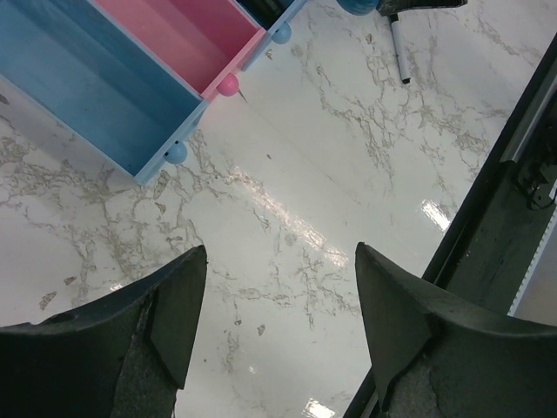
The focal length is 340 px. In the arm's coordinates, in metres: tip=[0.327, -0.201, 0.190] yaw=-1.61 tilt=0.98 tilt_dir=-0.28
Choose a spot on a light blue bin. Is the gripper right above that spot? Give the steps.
Light blue bin: pixel (64, 54)
Spot straight below the gripper: (217, 240)
Offset right in the image ≈ -0.125 m
Offset up in the image ≈ 0.150 m
Image right, in the arm's axes = (cos(yaw), sin(yaw)) = (cos(-1.61), sin(-1.61)) = (-0.039, -0.999)
Image up, in the arm's axes = (-sin(yaw), cos(yaw)) = (0.999, -0.039)
Move = offset right × image right + offset up × image up = -0.125 × (-0.039, -0.999) + 0.150 × (0.999, -0.039) = (0.155, 0.119) m
New position = tip + move = (0.327, -0.201) + (0.155, 0.119) = (0.482, -0.082) m
Length of the move = √(0.155² + 0.119²) = 0.195 m
Lined up (within 0.02 m)? 0.195 ≥ 0.02, so no
